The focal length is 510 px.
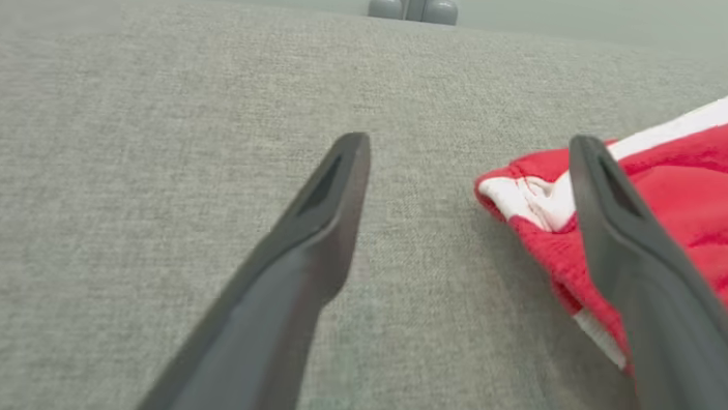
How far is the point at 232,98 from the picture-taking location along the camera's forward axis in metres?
0.211

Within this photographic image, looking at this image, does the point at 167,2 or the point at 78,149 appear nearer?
the point at 78,149

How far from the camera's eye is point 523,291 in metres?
0.161

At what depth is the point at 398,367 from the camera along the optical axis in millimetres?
143

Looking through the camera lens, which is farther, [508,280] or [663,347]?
[508,280]

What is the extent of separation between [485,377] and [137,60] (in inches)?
7.36

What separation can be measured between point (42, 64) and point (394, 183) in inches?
5.88

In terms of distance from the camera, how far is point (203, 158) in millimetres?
186

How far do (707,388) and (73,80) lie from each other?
227 millimetres

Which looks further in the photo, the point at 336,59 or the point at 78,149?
the point at 336,59

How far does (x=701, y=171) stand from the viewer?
15.3 cm

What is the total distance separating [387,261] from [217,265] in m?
0.049

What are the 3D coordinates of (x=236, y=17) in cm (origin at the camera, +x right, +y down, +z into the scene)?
(-6.7, -9.9, 26.6)

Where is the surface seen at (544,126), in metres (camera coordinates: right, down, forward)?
(0.082, -0.035, 0.221)

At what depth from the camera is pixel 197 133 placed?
194mm

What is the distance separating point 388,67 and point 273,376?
0.641 feet

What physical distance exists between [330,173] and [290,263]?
0.078ft

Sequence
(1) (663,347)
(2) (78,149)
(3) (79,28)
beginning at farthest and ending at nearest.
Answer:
(3) (79,28), (2) (78,149), (1) (663,347)

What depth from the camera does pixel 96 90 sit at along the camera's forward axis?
0.677 ft

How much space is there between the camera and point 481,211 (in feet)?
0.594

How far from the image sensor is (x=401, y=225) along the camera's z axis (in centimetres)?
17.4

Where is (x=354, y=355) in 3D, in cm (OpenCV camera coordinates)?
(-0.2, 3.9, 14.4)

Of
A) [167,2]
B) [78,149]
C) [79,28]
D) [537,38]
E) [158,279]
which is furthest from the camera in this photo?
[537,38]
